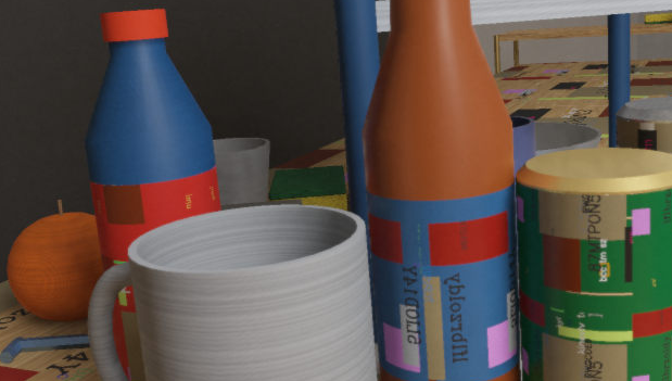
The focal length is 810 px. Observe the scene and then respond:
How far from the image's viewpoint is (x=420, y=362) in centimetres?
31.6

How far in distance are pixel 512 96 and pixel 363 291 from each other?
126.4 cm

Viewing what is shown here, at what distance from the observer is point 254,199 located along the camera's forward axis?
0.64m

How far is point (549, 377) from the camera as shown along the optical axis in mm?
307

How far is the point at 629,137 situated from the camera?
35.2 cm

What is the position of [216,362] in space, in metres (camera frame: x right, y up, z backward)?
(-0.040, -0.057, -0.271)

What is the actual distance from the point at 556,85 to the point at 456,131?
1.39 metres

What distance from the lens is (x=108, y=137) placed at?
373mm

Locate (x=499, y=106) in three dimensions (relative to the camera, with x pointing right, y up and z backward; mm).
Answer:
(63, 32, -306)

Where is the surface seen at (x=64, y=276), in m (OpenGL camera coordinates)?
(-0.166, -0.052, -0.501)

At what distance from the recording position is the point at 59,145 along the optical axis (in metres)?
0.95

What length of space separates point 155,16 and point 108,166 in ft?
0.24

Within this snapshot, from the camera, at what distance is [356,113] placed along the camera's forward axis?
16.86 inches

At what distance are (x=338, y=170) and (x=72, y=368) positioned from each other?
1.186 ft

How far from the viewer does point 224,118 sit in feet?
4.13

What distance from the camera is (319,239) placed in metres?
0.34
